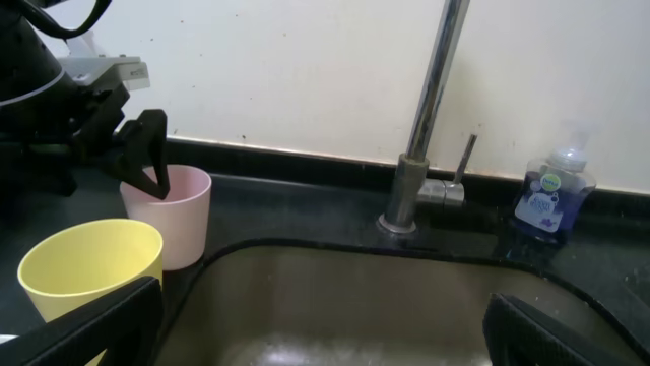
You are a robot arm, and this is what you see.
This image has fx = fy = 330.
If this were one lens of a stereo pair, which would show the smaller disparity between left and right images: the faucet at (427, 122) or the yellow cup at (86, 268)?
The faucet.
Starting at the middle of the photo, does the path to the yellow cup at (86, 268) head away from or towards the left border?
Towards.
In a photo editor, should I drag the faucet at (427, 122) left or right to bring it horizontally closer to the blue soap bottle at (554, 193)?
Right.
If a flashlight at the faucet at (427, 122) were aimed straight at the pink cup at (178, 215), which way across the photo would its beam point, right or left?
Left.
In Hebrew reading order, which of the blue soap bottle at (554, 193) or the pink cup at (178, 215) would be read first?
The blue soap bottle.
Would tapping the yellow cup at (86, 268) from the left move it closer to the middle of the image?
Yes.
